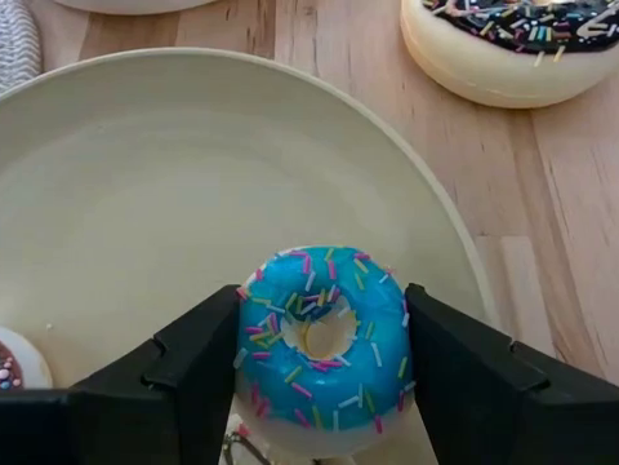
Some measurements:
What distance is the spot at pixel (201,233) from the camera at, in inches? Roughly 5.8 in
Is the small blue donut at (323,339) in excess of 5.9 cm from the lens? Yes
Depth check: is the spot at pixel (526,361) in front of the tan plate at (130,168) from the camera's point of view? Yes
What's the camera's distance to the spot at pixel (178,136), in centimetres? Roughly 15.4 cm
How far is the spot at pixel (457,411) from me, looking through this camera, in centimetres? Roughly 7.7 cm
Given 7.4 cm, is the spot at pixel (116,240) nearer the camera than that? No
